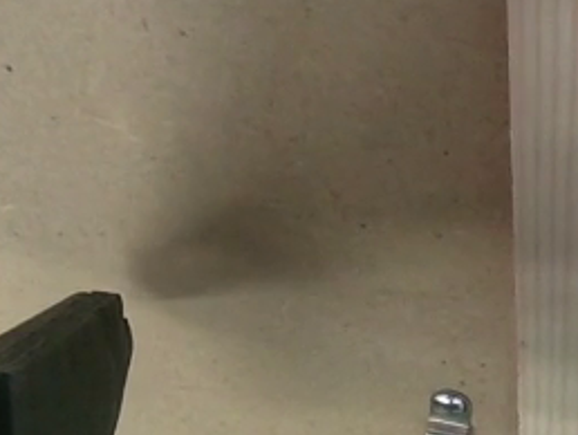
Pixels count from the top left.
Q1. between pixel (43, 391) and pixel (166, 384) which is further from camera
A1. pixel (166, 384)

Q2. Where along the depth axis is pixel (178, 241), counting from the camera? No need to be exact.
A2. 0.16 meters

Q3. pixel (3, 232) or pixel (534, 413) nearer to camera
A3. pixel (534, 413)

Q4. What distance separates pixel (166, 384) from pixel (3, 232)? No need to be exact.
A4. 0.04 meters

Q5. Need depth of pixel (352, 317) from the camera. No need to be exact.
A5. 0.16 meters

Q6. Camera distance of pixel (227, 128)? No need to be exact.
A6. 0.15 meters

